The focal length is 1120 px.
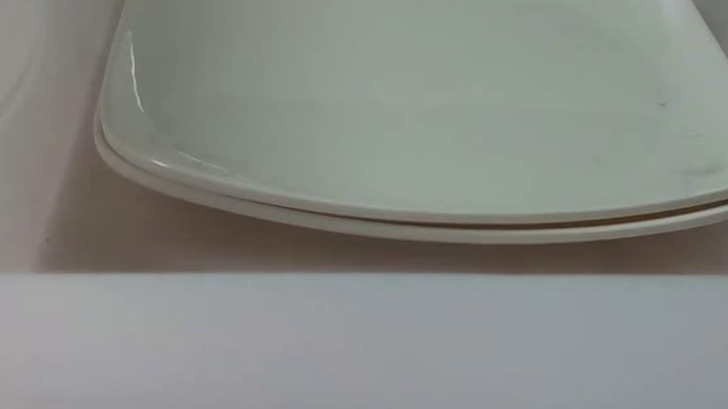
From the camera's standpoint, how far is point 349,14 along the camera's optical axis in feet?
1.56

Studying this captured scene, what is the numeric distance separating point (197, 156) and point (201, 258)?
0.03 m

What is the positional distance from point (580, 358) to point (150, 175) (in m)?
0.23

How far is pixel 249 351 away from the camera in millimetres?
141

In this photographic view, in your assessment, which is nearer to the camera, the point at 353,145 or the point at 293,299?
the point at 293,299

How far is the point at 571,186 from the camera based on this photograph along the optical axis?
0.38m

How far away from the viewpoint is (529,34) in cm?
47.5

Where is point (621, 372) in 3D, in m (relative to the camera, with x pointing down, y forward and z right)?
(0.021, 0.136, 0.032)

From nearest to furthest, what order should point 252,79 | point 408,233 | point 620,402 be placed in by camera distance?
point 620,402 < point 408,233 < point 252,79

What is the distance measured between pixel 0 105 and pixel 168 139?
0.176 feet

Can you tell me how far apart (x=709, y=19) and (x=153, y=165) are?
0.31 metres

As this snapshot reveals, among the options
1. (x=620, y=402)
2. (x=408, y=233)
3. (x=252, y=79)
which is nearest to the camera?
(x=620, y=402)

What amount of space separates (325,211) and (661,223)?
0.348 feet

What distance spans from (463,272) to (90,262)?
11.4cm

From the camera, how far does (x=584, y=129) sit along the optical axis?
41.8 centimetres

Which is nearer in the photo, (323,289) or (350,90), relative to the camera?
(323,289)

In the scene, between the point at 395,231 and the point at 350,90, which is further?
the point at 350,90

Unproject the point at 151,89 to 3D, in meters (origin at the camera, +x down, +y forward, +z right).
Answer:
(-0.039, 0.396, -0.072)

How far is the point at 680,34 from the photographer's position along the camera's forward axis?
18.38 inches

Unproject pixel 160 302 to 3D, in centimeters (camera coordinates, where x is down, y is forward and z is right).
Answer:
(1.2, 14.8, -2.5)

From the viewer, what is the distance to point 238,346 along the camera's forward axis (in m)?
0.14

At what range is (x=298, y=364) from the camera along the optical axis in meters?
0.14

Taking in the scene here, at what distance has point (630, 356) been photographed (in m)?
0.14
